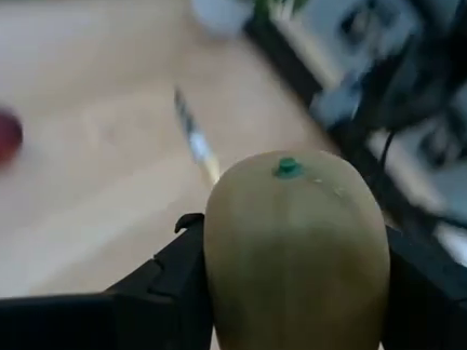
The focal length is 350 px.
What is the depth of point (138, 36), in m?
0.47
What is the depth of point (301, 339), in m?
0.07
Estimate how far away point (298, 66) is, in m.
0.61
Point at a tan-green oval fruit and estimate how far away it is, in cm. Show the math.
Position in the image: (295, 245)
Edges: (205, 254), (388, 254)
Apparent span = 388 - 205 = 183 px
True span ≈ 4.0 cm
Distance = focal length · true span / apparent span = 350 · 4.0 / 183 = 7.7 cm
